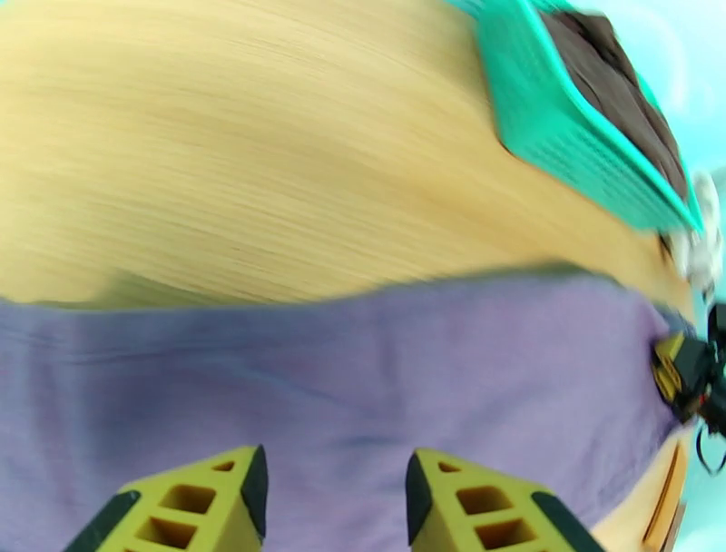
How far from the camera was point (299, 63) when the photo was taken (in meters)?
0.242

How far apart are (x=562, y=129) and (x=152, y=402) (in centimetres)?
31.8

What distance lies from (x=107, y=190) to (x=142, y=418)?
121 mm

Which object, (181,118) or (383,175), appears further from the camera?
(383,175)

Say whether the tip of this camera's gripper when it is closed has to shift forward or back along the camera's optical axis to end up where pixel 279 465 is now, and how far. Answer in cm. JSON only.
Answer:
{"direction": "forward", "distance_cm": 7.8}

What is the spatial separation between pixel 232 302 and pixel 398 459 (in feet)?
0.396

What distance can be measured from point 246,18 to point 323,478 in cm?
31.9

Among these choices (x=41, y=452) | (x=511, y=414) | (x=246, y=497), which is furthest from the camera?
(x=511, y=414)

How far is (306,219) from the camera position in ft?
0.691

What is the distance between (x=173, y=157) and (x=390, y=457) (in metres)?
0.204

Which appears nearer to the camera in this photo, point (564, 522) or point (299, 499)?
point (564, 522)

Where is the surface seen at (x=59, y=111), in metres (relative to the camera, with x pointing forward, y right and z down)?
(0.172, -0.181, -0.107)

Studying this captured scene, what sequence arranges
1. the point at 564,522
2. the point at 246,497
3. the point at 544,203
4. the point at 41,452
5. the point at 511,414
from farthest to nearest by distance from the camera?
the point at 544,203
the point at 511,414
the point at 41,452
the point at 246,497
the point at 564,522

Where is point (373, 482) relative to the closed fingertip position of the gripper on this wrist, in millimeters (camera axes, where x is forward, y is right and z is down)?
(91, 15, 59)

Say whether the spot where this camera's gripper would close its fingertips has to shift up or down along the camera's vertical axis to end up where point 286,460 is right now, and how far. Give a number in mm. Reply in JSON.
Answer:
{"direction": "down", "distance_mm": 40}

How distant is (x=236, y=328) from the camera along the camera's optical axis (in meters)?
0.180

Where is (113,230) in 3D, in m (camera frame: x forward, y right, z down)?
(0.171, -0.119, -0.025)

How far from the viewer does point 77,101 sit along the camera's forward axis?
17.8cm

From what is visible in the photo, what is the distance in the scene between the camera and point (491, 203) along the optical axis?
267 millimetres

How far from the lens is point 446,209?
0.816ft

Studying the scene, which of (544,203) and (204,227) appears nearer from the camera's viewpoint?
(204,227)

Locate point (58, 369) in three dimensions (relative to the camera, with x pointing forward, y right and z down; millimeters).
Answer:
(143, -139, 44)

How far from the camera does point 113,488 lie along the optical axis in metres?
0.137

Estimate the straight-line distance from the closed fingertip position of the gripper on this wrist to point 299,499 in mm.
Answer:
101

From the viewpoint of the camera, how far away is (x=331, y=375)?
7.48 inches

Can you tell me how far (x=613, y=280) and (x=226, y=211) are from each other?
14.13 inches

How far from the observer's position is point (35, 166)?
160mm
